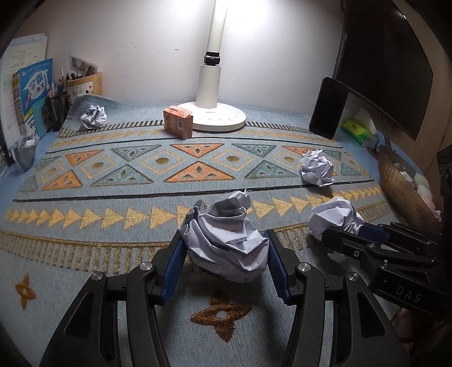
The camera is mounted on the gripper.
the crumpled paper ball seen at column 226, row 243 physical width: 1.8 inches
camera-to-crumpled paper ball seen at column 226, row 243 distance: 3.8 inches
distant one of the small orange box seen at column 178, row 121, the white lamp seen at column 215, row 112: the white lamp
the patterned mat seen at column 113, row 180 depth value: 7.0 inches
the small orange box seen at column 178, row 121 → the white lamp seen at column 215, row 112 length: 4.4 inches
